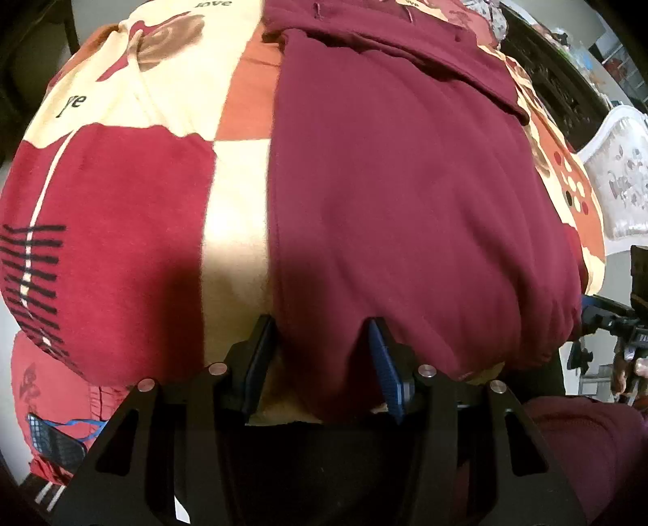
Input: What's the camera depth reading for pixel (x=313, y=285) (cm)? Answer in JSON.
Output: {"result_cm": 11.9}
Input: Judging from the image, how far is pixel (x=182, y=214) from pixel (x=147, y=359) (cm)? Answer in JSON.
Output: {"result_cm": 7.7}
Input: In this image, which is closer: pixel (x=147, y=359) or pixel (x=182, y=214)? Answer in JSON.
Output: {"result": "pixel (x=147, y=359)"}
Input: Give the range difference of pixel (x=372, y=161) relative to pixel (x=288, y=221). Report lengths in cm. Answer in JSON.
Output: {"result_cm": 2.5}
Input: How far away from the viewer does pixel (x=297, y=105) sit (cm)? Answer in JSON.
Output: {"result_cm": 13.9}
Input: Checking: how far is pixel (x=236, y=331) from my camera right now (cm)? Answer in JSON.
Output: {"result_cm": 11.6}
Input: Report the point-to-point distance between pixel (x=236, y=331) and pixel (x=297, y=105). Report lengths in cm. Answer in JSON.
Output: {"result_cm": 14.2}
